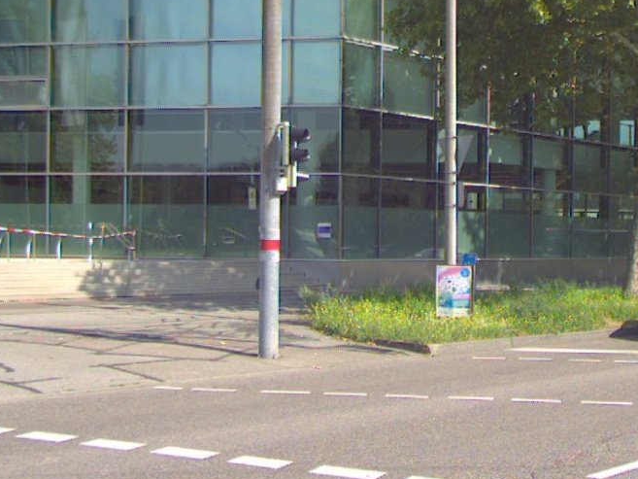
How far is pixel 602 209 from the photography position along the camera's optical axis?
3823 centimetres

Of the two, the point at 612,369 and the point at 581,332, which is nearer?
the point at 612,369

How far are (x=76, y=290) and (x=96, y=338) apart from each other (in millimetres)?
9556

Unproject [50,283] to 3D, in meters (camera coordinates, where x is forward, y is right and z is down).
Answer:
(22.98, -6.29, 1.00)

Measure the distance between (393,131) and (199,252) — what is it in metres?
13.4

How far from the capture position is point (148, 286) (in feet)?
80.2

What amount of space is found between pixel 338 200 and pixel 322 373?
17305mm

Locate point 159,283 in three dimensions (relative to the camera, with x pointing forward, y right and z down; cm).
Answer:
(2471, -404, 108)

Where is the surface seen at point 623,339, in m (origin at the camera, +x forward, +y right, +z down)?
(15.80, 5.14, 1.62)

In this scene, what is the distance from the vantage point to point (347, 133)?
4405 centimetres

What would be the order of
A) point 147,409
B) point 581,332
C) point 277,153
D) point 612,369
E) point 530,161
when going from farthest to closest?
point 530,161 → point 581,332 → point 277,153 → point 612,369 → point 147,409

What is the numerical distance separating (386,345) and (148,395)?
5.35 meters

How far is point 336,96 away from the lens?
28.5 meters

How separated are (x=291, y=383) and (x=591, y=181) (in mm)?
38196

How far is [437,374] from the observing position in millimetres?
11455

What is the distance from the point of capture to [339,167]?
93.8ft

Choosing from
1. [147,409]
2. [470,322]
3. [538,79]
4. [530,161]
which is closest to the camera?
[147,409]

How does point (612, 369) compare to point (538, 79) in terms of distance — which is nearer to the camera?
point (612, 369)

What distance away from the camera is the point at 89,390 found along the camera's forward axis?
33.3 ft

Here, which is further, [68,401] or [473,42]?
[473,42]

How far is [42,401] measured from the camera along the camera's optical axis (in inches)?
369

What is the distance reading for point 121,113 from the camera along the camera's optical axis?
98.6 feet

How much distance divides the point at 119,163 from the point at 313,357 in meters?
18.2
